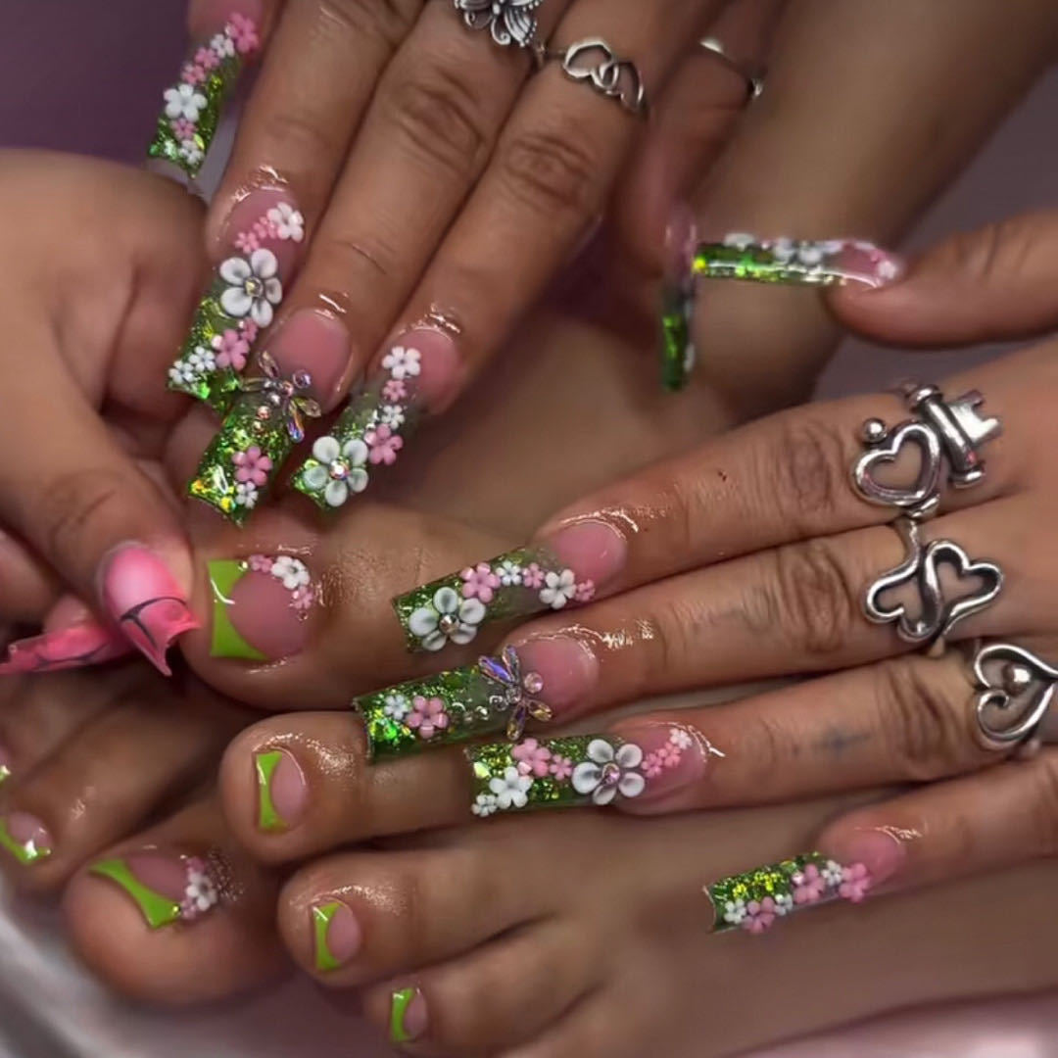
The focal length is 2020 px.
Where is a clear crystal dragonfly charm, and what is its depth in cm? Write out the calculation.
Position in the image: (514, 692)
Endpoints: (499, 657), (524, 733)
Apparent span = sqrt((524 - 499)**2 + (733 - 657)**2) = 80 px
Real span ~ 1.3 cm
Distance from the camera = focal length * real span / apparent span = 2020 * 1.3 / 80 = 32.8 cm
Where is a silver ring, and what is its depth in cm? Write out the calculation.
Position in the image: (936, 448)
Endpoints: (861, 495), (983, 402)
Apparent span = sqrt((983 - 861)**2 + (495 - 402)**2) = 153 px
Real span ~ 2.5 cm
Distance from the camera = focal length * real span / apparent span = 2020 * 2.5 / 153 = 33.0 cm
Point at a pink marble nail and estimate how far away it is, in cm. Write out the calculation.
Position in the image: (144, 601)
Endpoints: (118, 548), (170, 674)
Apparent span = sqrt((170 - 118)**2 + (674 - 548)**2) = 136 px
Real span ~ 2.1 cm
Distance from the camera = focal length * real span / apparent span = 2020 * 2.1 / 136 = 31.2 cm
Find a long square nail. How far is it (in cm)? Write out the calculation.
Position in the image: (240, 296)
Endpoints: (198, 398), (282, 193)
Apparent span = sqrt((282 - 198)**2 + (398 - 193)**2) = 222 px
Real span ~ 3.6 cm
Distance from the camera = focal length * real span / apparent span = 2020 * 3.6 / 222 = 32.8 cm
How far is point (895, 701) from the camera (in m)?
0.338
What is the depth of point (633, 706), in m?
0.342
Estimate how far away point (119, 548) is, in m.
0.313
